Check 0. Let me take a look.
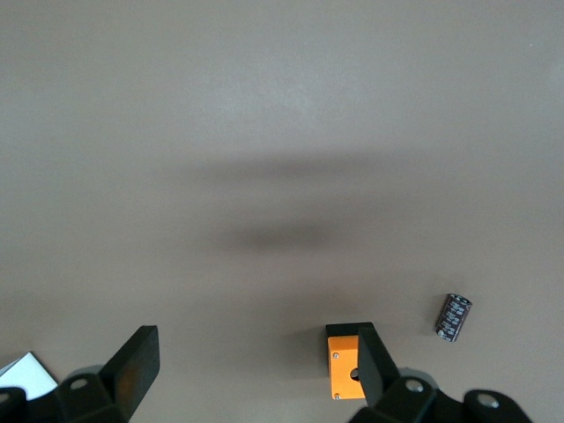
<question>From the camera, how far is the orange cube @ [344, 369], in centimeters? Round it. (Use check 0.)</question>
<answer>46</answer>
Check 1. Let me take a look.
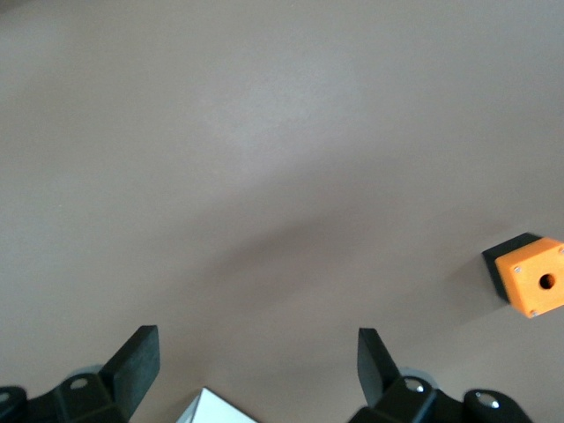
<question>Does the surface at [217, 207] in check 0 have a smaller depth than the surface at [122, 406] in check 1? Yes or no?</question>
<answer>No.</answer>
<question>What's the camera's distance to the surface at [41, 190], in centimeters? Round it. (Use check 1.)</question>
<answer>46</answer>
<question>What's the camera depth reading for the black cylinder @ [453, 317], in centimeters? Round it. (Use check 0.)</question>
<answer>48</answer>
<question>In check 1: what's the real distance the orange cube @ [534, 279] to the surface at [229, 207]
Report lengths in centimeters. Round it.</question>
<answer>40</answer>
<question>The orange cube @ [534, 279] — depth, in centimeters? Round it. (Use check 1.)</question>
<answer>43</answer>
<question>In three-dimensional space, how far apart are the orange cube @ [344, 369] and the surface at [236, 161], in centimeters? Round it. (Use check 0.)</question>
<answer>31</answer>
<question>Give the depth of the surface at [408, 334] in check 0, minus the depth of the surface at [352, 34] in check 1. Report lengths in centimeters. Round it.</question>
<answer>9</answer>
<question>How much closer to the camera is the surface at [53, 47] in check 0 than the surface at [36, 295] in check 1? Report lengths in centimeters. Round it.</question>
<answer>7</answer>
